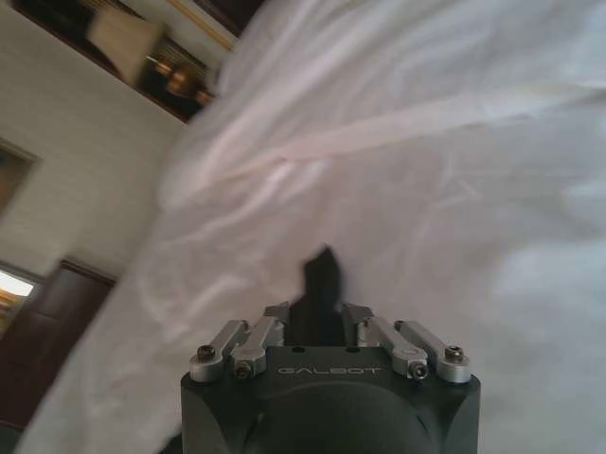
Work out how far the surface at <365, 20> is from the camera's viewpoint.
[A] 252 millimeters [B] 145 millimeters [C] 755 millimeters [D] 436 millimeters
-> D
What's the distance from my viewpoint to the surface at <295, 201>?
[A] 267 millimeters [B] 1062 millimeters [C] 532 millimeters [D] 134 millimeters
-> C
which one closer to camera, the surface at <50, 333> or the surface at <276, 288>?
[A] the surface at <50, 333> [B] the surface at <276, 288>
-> B
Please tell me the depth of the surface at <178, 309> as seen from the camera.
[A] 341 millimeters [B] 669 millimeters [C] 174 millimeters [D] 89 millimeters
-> B
